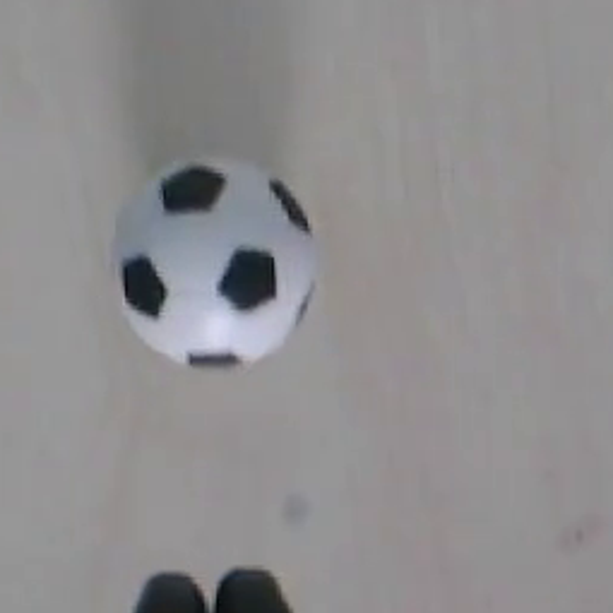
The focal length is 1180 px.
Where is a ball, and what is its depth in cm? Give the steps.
Pixel: (215, 241)
Edges: (215, 159), (215, 366)
Apparent size = 366 - 159 = 207 px
Physical size: about 3.4 cm
Distance = focal length * physical size / apparent size = 1180 * 3.4 / 207 = 19.4 cm
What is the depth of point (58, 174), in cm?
22.4
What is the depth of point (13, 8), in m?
0.23
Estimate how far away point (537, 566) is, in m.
0.22
